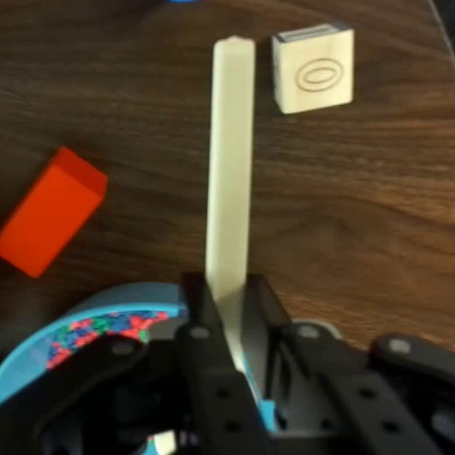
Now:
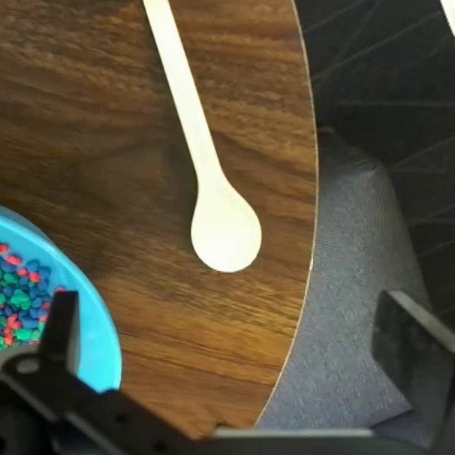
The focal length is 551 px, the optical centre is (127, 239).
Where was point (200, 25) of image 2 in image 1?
[371, 116]
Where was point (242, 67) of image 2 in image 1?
[410, 147]
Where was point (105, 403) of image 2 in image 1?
on the gripper
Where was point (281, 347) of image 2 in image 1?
hidden
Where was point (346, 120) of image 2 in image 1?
hidden
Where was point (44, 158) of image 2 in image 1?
hidden
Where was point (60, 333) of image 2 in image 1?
on the gripper
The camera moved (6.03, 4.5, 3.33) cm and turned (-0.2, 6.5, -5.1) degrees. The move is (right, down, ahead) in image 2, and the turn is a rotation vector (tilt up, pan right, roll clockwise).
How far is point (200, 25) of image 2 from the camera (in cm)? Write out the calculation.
In image 1: (371, 116)
Lens distortion: small
With the camera's turn undone = (371, 116) rotated by (0.2, -6.5, 5.1) degrees = (309, 138)
Parallax in y = 138 - 25 = 113 px
Pixels from centre = 138 - 239 = -101 px
Depth = (focal length · move down - pixels from centre · move ahead) / parallax = (551 · 4.5 - (-101) · 3.33) / 113 = (2479.5 - (-336.33)) / 113 = 2815.83 / 113 = 24.9 cm
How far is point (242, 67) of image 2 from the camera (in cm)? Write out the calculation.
In image 1: (410, 147)
Lens distortion: small
With the camera's turn undone = (410, 147) rotated by (0.2, -6.5, 5.1) degrees = (342, 171)
Parallax in y = 171 - 67 = 104 px
Pixels from centre = 171 - 239 = -68 px
Depth = (focal length · move down - pixels from centre · move ahead) / parallax = (551 · 4.5 - (-68) · 3.33) / 104 = (2479.5 - (-226.44)) / 104 = 2705.94 / 104 = 26.0 cm
